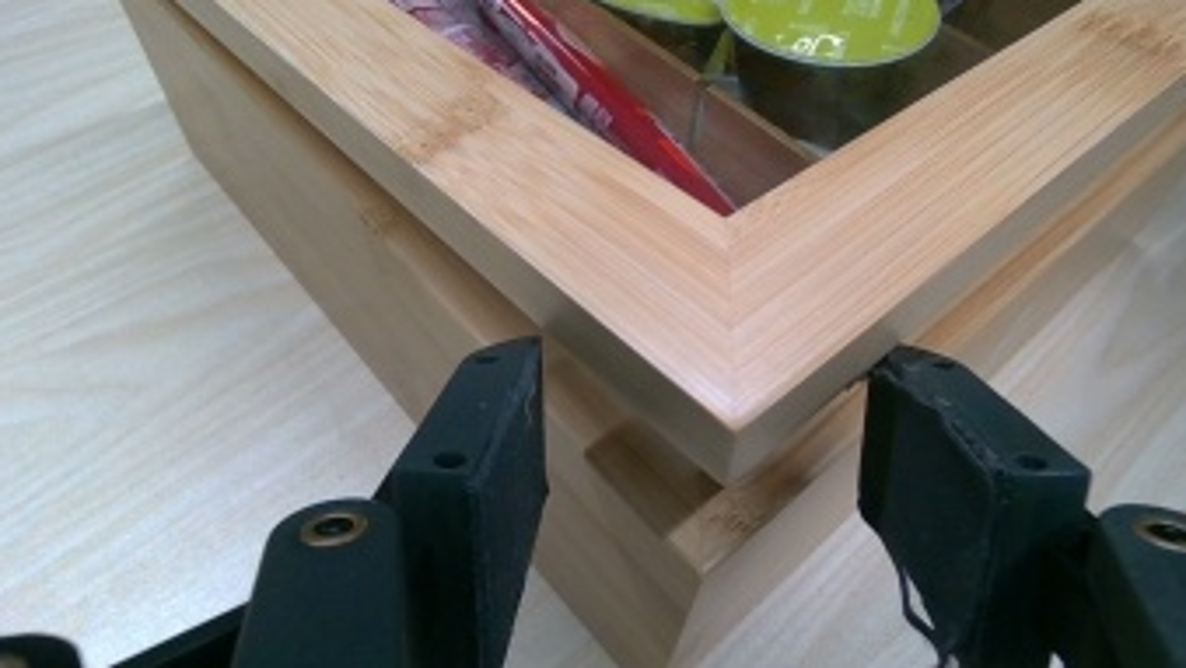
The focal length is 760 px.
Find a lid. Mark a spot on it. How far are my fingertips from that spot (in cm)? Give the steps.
Where the fingertips would meet: pixel (708, 414), depth ≈ 11.4 cm
Lid: pixel (827, 8), depth ≈ 18.0 cm
Ahead = object depth - fingertip depth = 18.0 - 11.4 = 6.6 cm
Right of the fingertips ≈ 3.4 cm
Down from the fingertips ≈ -9.2 cm
Total distance = sqrt(ahead^2 + right^2 + down^2) = sqrt(6.6^2 + 3.4^2 + (-9.2)^2) = 11.8 cm
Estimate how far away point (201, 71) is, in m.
0.185
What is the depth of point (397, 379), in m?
0.186
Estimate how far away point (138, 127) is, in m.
0.259
